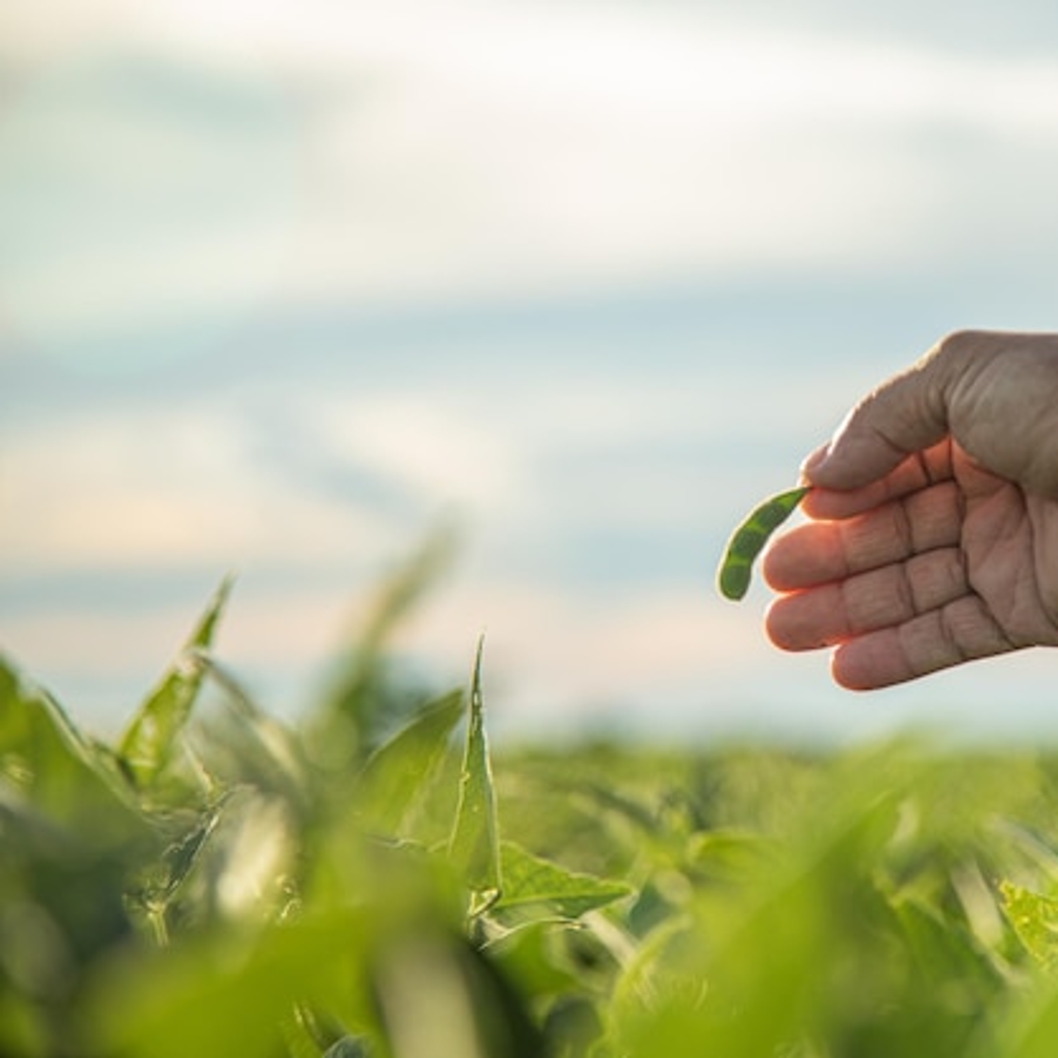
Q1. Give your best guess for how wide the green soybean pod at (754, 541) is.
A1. 1.2 centimetres.

